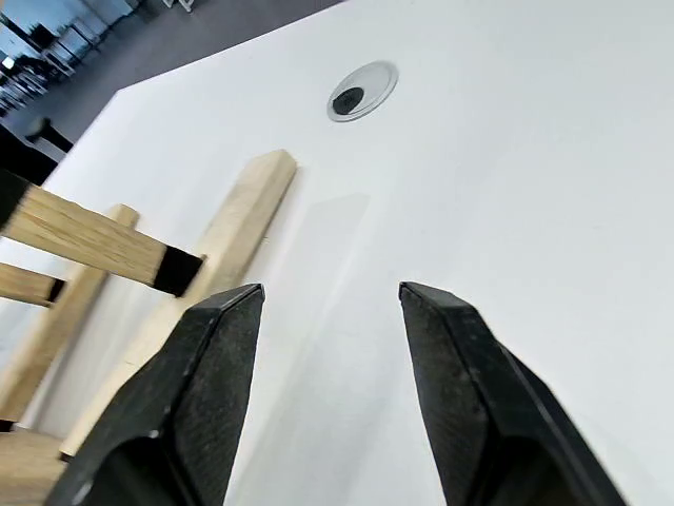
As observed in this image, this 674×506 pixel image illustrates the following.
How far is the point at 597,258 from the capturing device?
0.416 ft

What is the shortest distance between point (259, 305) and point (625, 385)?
12.6 centimetres

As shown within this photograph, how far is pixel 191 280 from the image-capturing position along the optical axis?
0.233 m

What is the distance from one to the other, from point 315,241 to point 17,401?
0.302 metres

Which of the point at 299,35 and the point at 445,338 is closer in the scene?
the point at 445,338

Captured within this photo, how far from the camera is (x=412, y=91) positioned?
0.224 metres

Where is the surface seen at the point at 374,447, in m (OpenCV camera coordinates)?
(0.018, 0.074, 0.137)

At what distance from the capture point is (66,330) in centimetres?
30.5

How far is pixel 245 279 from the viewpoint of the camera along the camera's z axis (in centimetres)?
22.8

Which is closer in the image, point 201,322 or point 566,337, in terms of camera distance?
point 201,322

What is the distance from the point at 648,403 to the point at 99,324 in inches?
15.04

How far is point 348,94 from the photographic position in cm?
26.3

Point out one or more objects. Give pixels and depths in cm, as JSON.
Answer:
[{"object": "leg", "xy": [226, 247], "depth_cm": 22.6}]

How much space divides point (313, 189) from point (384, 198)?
6.3 centimetres

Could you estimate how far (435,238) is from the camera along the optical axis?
0.547 ft

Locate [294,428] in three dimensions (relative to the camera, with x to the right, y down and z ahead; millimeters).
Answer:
(-19, 77, 161)

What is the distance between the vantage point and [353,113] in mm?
249

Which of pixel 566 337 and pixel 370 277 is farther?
pixel 370 277
